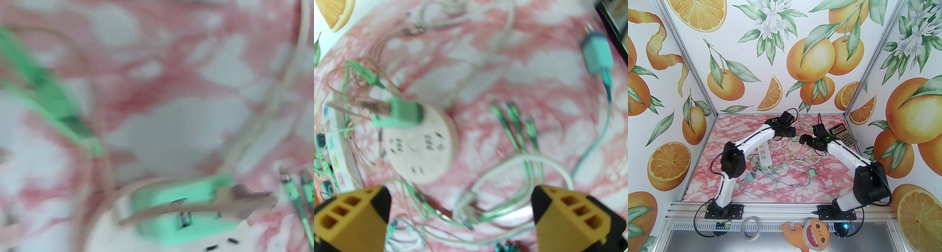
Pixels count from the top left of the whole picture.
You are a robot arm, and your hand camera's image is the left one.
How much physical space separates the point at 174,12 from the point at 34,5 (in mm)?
92

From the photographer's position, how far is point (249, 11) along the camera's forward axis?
28.5cm

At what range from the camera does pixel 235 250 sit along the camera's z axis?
0.224m

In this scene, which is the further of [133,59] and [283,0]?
[283,0]

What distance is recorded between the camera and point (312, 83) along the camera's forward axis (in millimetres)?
294

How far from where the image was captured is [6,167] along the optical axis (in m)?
0.220

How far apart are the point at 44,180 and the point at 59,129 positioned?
0.031 m

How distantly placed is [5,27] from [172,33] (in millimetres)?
107

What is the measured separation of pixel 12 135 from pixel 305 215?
20.6 cm

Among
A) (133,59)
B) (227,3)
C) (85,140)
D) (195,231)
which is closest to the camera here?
(195,231)

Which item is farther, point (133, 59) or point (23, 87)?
point (133, 59)

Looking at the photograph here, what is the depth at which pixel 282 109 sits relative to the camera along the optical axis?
0.924 feet

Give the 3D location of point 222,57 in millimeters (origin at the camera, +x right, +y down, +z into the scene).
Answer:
(45, -46, 272)

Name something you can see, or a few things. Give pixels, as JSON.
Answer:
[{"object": "green plug", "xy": [187, 217]}]

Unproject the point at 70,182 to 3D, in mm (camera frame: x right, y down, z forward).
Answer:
(-49, 32, 230)

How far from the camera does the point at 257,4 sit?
0.946 feet

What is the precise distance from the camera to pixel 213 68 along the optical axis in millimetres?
269

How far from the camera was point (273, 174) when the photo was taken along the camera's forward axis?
10.72 inches
